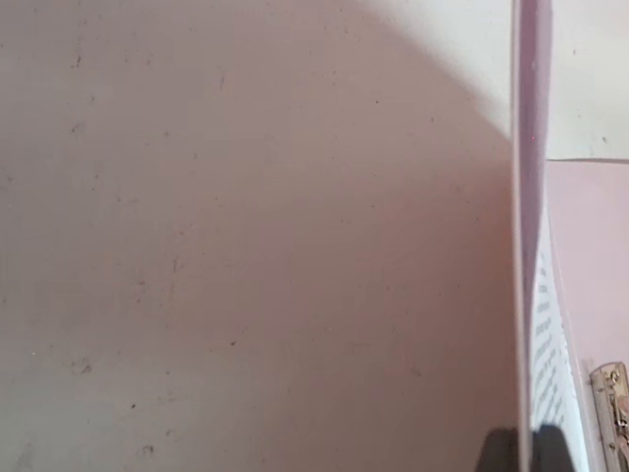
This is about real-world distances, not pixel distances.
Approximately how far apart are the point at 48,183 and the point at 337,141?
9.9cm

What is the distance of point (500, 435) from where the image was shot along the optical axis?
9.2 centimetres

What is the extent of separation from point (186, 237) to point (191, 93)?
4.8 centimetres

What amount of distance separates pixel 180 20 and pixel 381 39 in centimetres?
8.8

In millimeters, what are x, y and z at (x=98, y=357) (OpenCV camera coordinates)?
(-56, 30, 215)

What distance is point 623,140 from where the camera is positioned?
0.37m

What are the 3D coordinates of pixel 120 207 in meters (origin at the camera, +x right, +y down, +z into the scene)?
(-0.056, -0.011, 0.225)

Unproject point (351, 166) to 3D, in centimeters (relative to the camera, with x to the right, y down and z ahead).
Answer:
(1.6, -2.7, 26.7)

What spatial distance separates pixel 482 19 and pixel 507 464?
0.28 meters

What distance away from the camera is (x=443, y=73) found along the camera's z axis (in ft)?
0.99

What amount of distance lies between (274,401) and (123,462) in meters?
0.04

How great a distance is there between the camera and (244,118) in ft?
0.82

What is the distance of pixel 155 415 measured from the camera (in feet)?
0.72

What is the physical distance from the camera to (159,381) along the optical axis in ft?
0.72

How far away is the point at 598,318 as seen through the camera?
322mm

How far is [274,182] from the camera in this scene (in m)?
0.25

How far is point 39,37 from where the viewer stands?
0.22 meters
